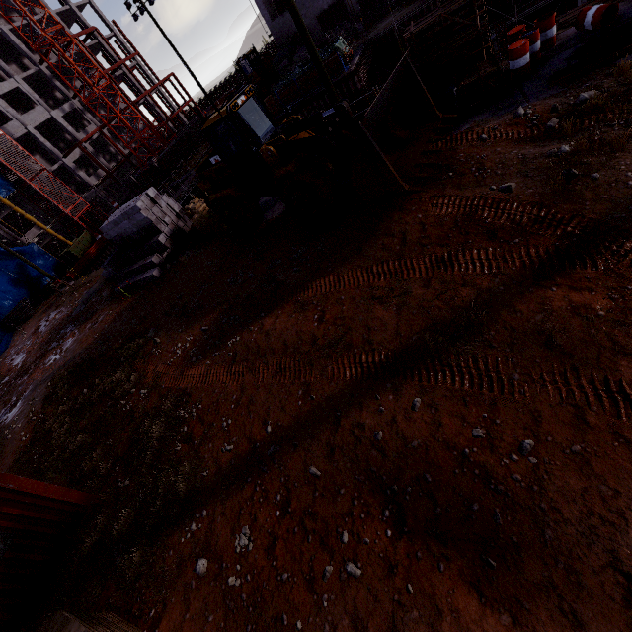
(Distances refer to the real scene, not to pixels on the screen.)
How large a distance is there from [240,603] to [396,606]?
105 inches

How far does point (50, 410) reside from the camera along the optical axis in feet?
45.6

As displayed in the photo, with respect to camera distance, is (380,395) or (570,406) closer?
(570,406)

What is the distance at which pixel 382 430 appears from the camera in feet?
18.2

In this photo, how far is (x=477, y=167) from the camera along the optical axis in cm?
856

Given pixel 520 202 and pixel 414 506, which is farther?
pixel 520 202

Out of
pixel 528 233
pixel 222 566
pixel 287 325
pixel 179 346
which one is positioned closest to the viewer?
pixel 222 566

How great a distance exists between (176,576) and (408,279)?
7.60 meters

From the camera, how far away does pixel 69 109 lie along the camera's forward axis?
131ft

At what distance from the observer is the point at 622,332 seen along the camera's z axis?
453 cm

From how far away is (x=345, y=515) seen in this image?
16.9 feet

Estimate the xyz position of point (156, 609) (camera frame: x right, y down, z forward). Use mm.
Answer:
(-2859, 5266, 5664)

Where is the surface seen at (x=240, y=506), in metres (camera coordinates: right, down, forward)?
(-1.47, 3.70, 6.16)

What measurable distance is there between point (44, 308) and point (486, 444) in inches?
1439

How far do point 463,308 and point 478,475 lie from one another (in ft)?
9.60

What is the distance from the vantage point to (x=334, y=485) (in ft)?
18.2

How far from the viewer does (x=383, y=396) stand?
594 cm

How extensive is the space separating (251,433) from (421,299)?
15.7 feet

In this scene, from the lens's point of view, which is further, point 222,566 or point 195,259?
point 195,259

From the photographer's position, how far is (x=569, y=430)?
4.26 metres

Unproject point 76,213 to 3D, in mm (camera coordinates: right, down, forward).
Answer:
(-27021, -11533, 35656)

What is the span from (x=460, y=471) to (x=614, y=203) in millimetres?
5704

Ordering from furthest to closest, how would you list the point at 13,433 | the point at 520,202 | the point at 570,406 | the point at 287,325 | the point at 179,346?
the point at 13,433
the point at 179,346
the point at 287,325
the point at 520,202
the point at 570,406
